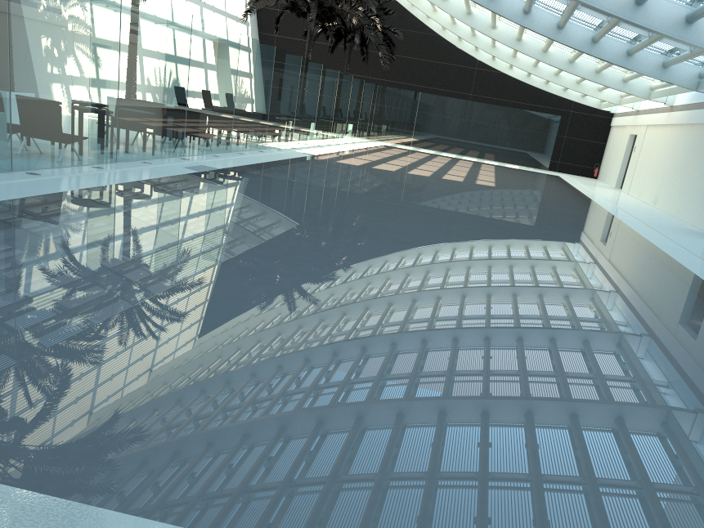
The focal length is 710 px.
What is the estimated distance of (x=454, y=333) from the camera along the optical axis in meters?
5.78

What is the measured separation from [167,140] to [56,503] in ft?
41.3

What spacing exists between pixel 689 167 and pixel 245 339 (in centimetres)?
1984

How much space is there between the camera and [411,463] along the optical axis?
3410 mm

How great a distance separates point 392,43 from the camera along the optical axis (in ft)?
122

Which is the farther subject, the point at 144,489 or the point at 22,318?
the point at 22,318

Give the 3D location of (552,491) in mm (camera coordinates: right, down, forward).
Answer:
(979, 1100, 3330)

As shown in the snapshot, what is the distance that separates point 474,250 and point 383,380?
19.0ft

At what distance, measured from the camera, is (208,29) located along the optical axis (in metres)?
15.8

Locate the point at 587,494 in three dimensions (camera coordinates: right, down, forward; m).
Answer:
(1.16, 1.12, 3.35)

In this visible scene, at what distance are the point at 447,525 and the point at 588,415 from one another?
1895 mm

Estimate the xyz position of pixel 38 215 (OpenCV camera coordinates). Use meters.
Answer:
(-3.28, -0.49, 7.73)

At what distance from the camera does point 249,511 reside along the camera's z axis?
2.77 metres

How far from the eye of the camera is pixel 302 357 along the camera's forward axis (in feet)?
15.3

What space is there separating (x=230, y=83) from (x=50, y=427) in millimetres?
15069

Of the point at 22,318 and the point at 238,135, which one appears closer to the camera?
the point at 22,318

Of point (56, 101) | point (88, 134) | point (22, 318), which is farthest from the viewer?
point (88, 134)

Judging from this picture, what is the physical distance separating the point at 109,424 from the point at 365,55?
37671 mm

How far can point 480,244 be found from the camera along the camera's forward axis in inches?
417

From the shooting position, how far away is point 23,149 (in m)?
10.1

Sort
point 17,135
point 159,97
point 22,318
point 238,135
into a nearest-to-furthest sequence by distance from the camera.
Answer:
point 22,318 → point 17,135 → point 159,97 → point 238,135

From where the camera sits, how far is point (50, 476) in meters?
2.81

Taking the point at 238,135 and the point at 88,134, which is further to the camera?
the point at 238,135
